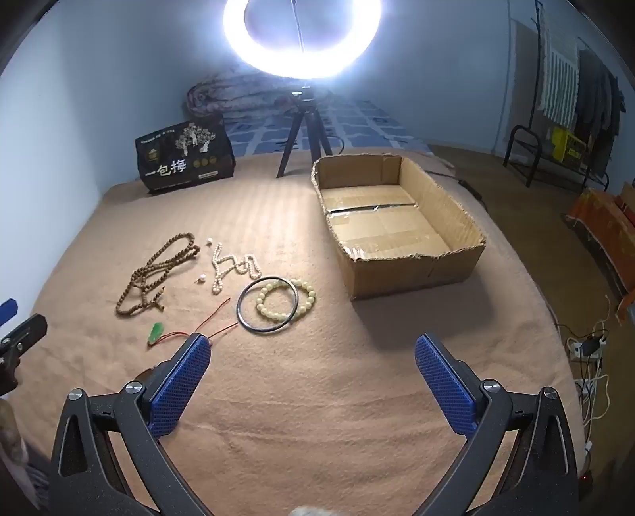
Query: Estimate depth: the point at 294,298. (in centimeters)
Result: 27.1 cm
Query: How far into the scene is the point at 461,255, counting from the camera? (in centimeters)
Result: 21.9 cm
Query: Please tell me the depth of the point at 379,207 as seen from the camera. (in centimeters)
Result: 37.4 cm
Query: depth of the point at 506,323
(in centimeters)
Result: 22.0 cm
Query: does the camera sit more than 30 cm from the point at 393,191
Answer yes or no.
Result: yes
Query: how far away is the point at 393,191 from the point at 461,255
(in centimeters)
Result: 22.9 cm
